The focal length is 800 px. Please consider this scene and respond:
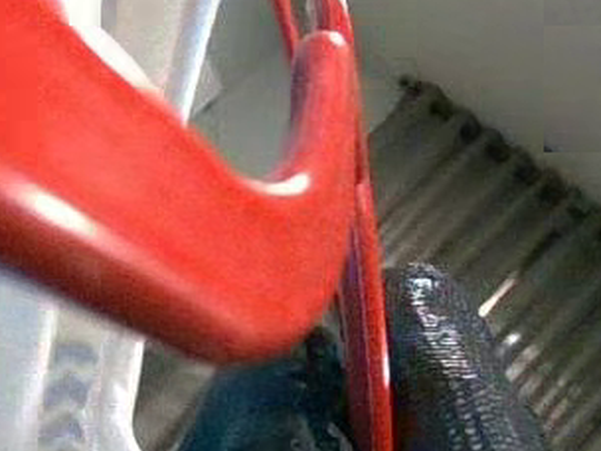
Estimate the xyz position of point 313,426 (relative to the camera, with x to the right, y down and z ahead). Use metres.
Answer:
(0.001, 0.017, 0.066)

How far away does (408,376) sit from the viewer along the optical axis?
69mm

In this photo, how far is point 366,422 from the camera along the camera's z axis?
0.067m

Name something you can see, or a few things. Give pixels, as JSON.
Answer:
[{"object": "glossy red hanger", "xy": [12, 149]}]

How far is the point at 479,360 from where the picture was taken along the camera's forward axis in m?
0.071

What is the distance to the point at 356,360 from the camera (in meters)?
0.070

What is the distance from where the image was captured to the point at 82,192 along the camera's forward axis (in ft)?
0.181

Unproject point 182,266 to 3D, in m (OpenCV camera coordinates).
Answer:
(-0.009, 0.003, 0.061)

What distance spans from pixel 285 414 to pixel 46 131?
0.030 m

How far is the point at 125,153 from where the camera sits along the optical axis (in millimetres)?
57

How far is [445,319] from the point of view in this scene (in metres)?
0.074

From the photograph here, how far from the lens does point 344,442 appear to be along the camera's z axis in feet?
0.217

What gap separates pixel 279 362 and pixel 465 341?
0.017 meters
